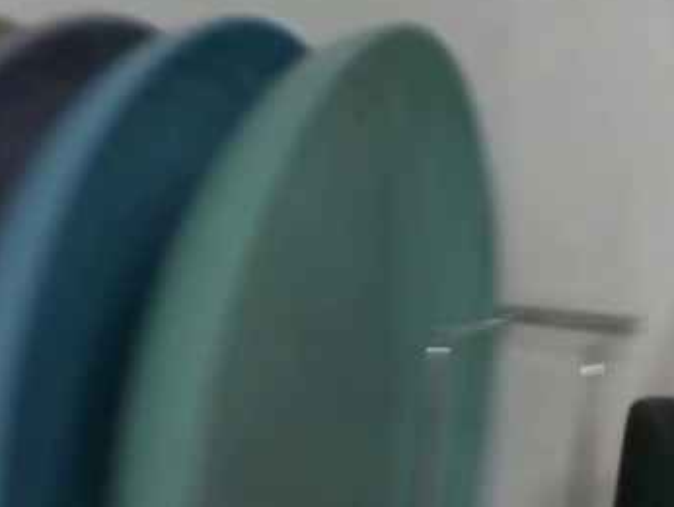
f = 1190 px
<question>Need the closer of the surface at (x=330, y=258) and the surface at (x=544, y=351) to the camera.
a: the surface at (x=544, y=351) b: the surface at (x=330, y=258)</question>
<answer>b</answer>
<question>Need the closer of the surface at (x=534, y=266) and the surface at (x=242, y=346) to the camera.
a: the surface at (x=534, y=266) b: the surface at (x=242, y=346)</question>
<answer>b</answer>
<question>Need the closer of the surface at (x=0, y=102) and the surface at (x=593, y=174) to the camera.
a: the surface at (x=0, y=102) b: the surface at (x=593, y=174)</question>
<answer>a</answer>
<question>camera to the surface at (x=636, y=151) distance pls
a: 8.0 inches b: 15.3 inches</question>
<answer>b</answer>
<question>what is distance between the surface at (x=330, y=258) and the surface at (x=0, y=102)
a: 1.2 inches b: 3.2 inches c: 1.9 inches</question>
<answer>b</answer>
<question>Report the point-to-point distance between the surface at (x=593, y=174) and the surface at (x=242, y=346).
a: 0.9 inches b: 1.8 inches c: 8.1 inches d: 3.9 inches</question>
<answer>c</answer>
